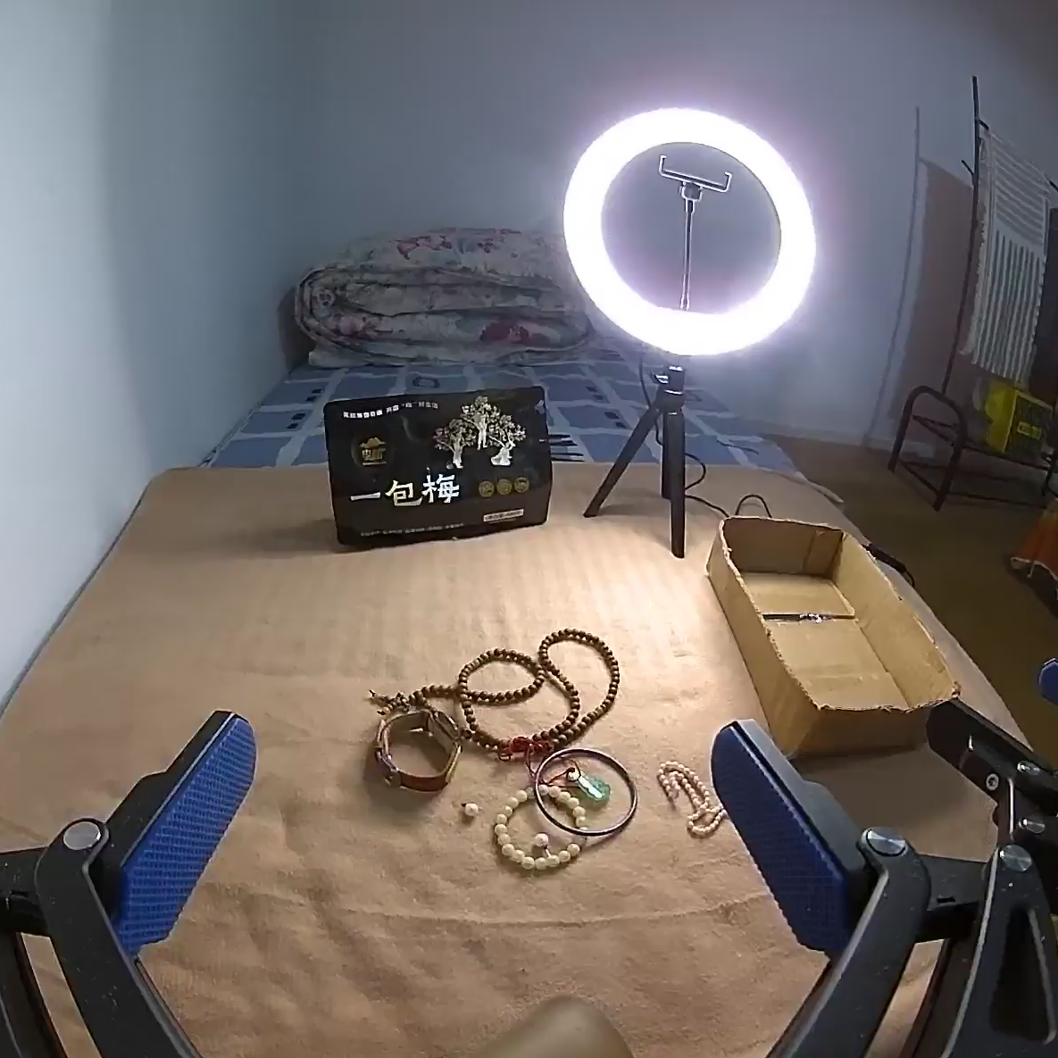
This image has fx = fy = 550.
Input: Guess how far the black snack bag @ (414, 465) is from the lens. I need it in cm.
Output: 56.0 cm.
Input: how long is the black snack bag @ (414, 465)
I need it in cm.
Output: 23.8 cm.
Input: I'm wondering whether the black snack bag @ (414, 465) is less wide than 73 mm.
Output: No.
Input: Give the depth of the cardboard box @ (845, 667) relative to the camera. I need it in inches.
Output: 16.6 in.
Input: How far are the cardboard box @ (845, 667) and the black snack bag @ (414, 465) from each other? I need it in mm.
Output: 473 mm.
